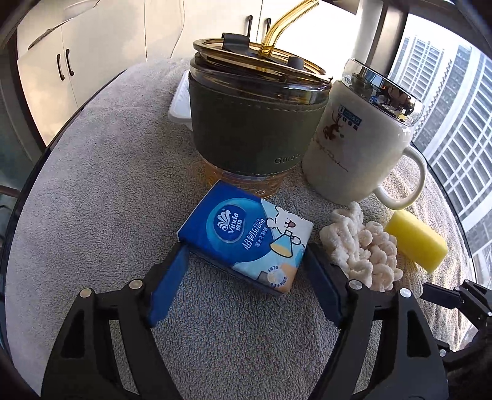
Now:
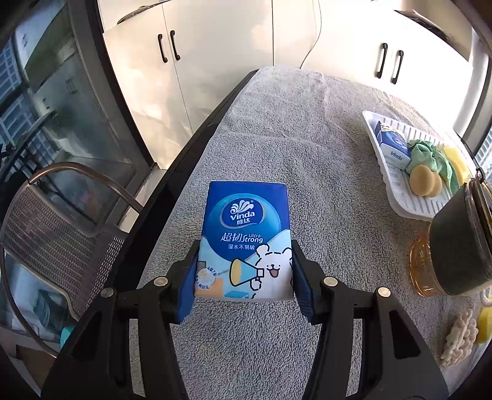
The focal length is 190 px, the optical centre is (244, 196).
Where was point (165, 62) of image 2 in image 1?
[62, 79]
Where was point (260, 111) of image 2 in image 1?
[107, 99]
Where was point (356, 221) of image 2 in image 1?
[144, 147]
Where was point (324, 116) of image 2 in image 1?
[157, 86]
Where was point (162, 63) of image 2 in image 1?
[60, 81]
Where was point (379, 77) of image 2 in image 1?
hidden
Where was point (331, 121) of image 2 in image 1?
[161, 88]
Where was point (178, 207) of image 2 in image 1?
[38, 177]
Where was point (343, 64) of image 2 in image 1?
hidden
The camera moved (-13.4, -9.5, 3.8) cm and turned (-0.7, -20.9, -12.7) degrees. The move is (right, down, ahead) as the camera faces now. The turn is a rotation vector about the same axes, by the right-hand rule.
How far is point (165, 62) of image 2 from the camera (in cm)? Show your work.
In image 1: (62, 79)
Lens distortion: too large to triangulate
Depth by eye ≈ 55.6 cm
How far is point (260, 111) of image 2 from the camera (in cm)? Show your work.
In image 1: (107, 99)
Lens distortion: too large to triangulate
Depth by eye ≈ 28.7 cm
